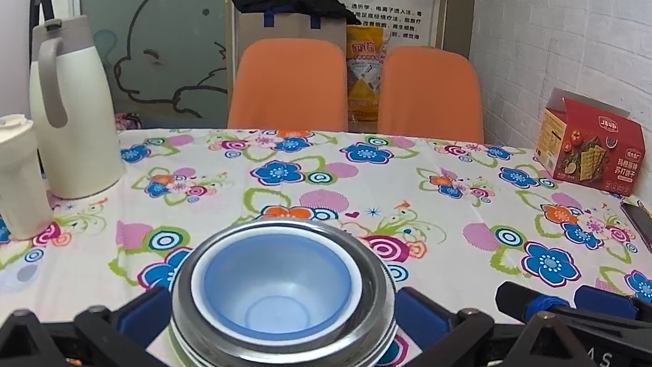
The estimated width of the blue bowl at x=265, y=285 is 11.4 centimetres.
In the comparison between the cream thermos jug at x=70, y=92 and the red cracker box at x=570, y=151, the closer to the camera is the cream thermos jug.
Between the cream thermos jug at x=70, y=92 and the red cracker box at x=570, y=151, the distance is 81.2 centimetres.
